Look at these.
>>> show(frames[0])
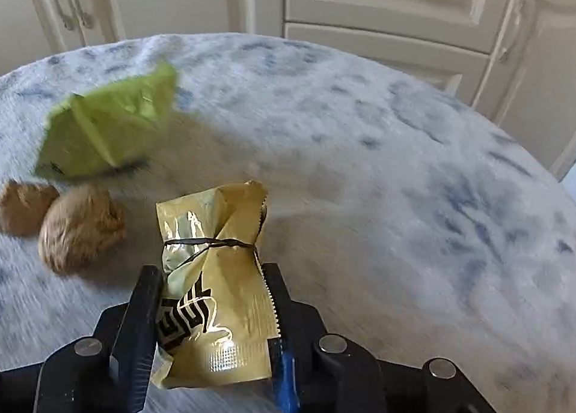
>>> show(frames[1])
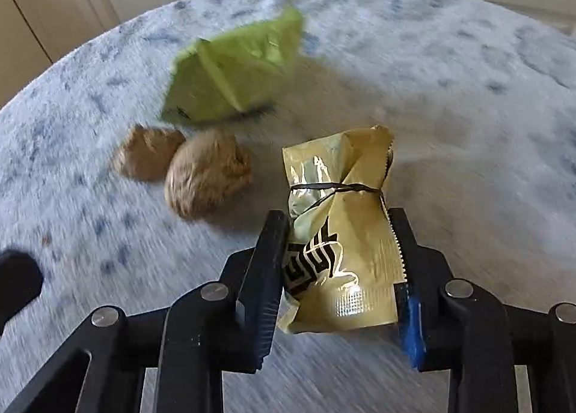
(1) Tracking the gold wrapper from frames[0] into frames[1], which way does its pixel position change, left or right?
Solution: right
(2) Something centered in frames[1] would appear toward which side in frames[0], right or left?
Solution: left
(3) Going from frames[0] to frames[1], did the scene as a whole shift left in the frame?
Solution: no
